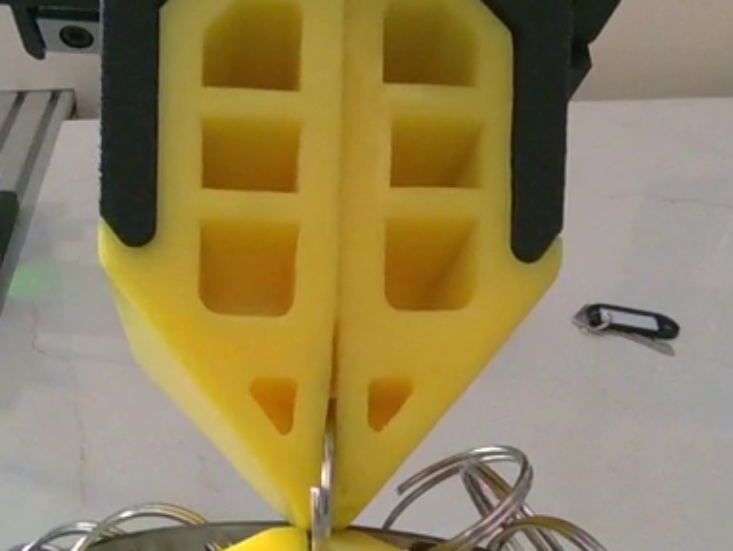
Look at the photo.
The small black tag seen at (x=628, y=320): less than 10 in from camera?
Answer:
no
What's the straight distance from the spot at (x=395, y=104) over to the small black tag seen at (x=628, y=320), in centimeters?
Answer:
about 36.3 cm
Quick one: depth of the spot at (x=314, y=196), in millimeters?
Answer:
about 79 mm
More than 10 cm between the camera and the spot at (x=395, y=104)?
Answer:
no
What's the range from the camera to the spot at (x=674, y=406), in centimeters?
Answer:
about 36.4 cm
